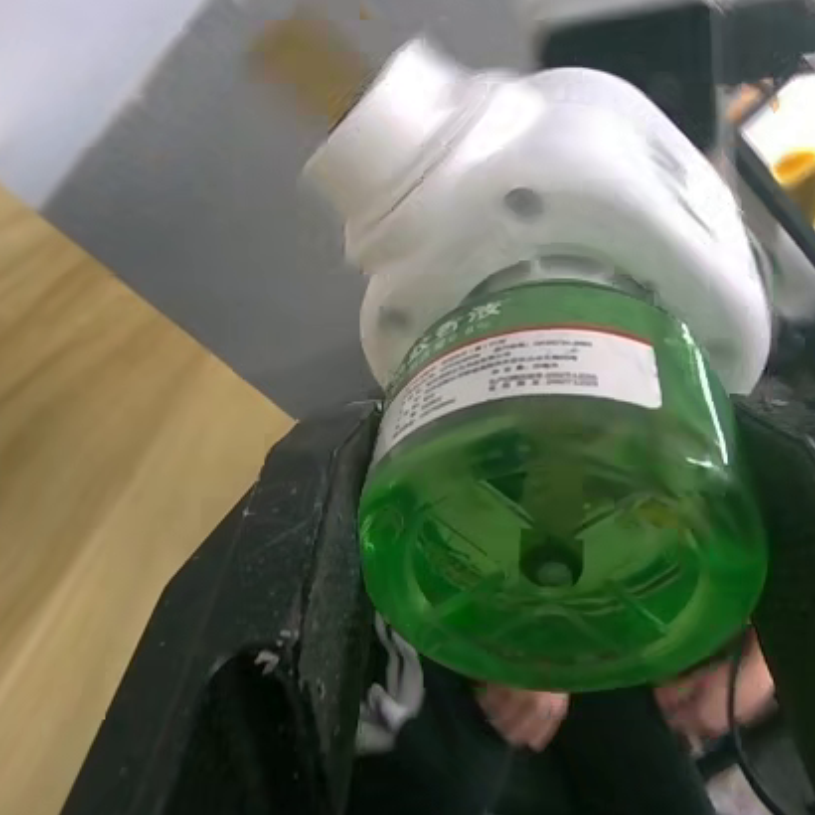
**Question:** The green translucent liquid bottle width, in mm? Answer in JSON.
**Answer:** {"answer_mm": 38}

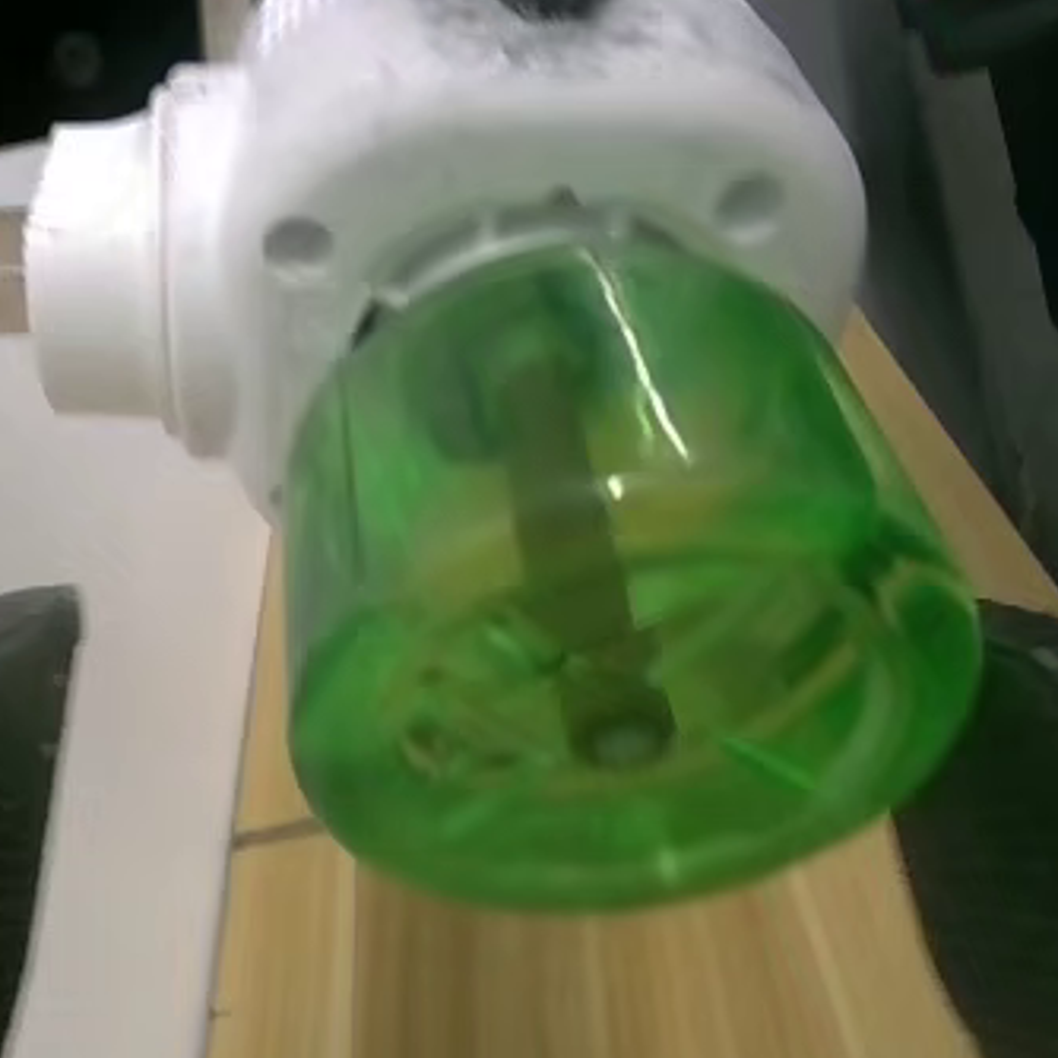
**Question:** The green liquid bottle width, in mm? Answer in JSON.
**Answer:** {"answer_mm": 44}

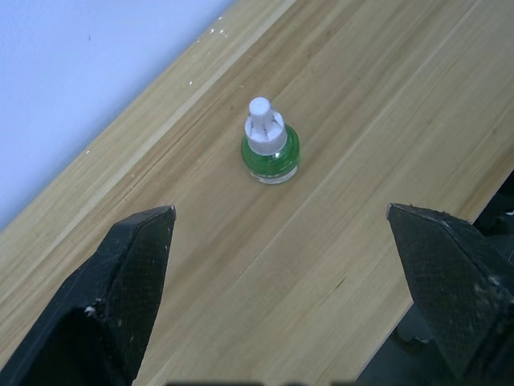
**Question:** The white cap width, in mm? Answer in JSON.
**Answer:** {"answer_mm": 29}

